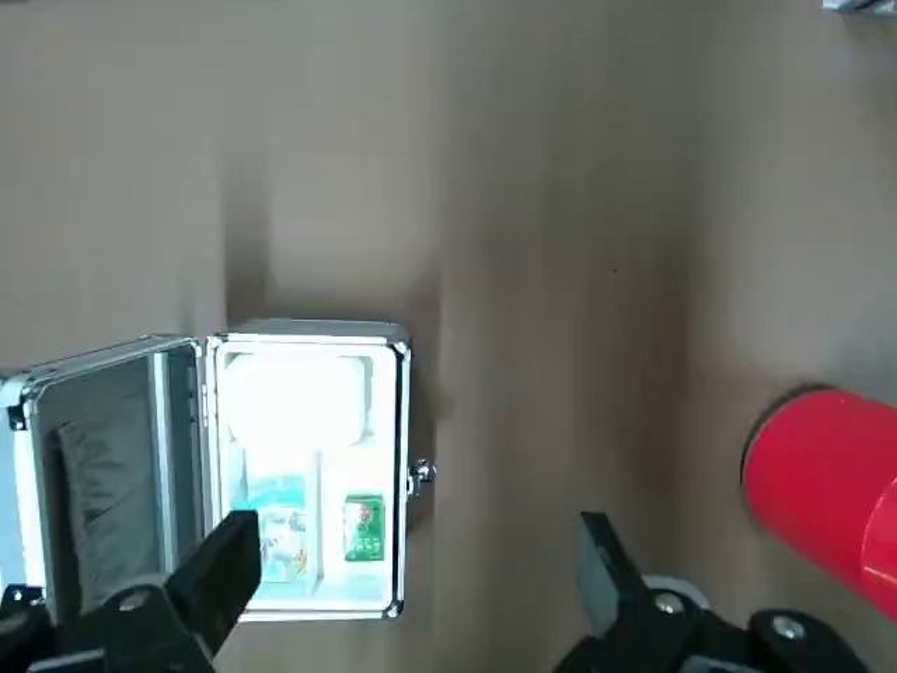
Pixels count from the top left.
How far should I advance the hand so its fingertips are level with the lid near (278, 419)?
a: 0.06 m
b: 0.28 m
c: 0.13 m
b
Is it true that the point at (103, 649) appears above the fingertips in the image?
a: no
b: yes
a
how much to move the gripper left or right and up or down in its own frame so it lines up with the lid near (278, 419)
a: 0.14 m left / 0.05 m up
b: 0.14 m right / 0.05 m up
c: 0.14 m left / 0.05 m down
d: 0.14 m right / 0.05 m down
c
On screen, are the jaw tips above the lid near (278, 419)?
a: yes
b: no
b
